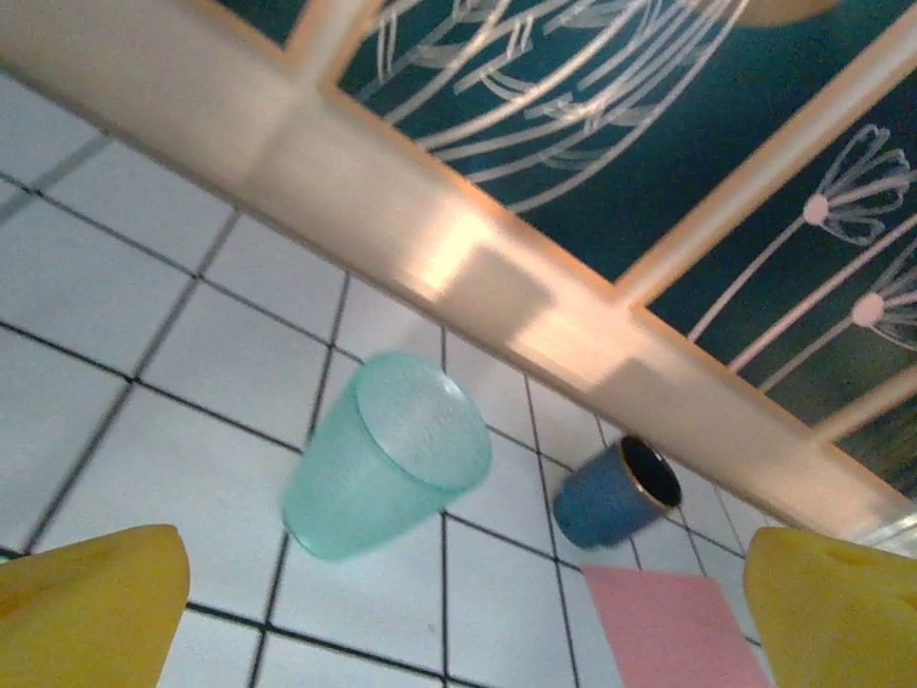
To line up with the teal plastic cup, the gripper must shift left.
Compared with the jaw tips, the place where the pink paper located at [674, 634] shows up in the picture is lower.
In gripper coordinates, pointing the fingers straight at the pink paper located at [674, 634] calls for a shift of 16.6 cm to the right and 32.0 cm down.
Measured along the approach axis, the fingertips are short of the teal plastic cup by 11.9 cm.
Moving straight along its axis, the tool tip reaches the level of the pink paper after 22.3 cm.
